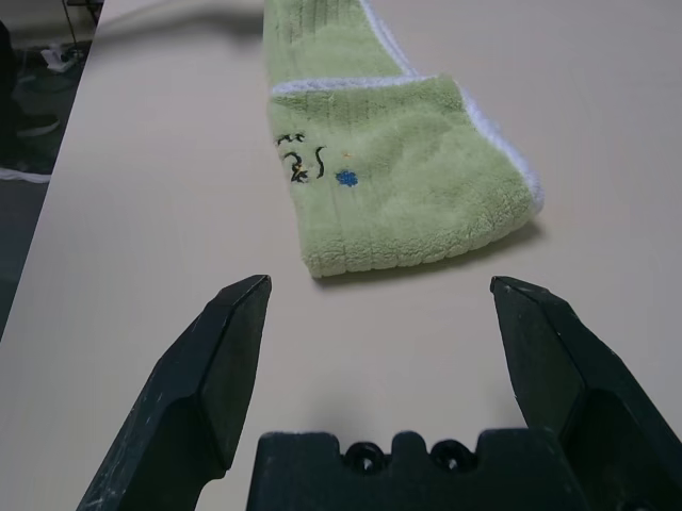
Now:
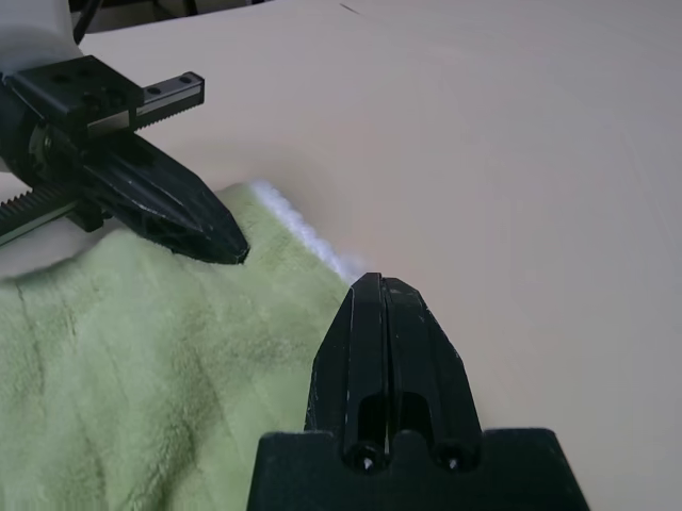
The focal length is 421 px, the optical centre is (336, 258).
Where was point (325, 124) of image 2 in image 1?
[483, 42]
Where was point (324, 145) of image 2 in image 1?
[478, 55]
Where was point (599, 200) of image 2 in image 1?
out of view
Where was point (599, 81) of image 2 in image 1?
out of view
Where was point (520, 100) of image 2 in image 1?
[663, 48]
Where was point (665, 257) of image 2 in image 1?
out of view
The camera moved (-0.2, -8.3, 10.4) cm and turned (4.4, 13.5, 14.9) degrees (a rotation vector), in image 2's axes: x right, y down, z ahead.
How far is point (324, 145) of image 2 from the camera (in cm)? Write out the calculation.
Same point in image 1: (478, 55)
Lens distortion: small
Without the rotation = (478, 55) rotated by (-4.4, -13.5, -14.9) degrees = (324, 84)
Disparity in y = 84 - 145 = -61 px
Pixels from centre = 84 - 258 = -174 px
Depth = (focal length * move down - pixels from centre * move ahead) / disparity = (421 * (-8.3) - (-174) * 10.4) / (-61) = (-3494.3 - (-1809.6)) / (-61) = -1684.7 / (-61) = 27.6 cm
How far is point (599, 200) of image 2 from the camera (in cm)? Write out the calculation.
Same point in image 1: out of view, so can't triangulate
Estimated depth ≈ 22.0 cm
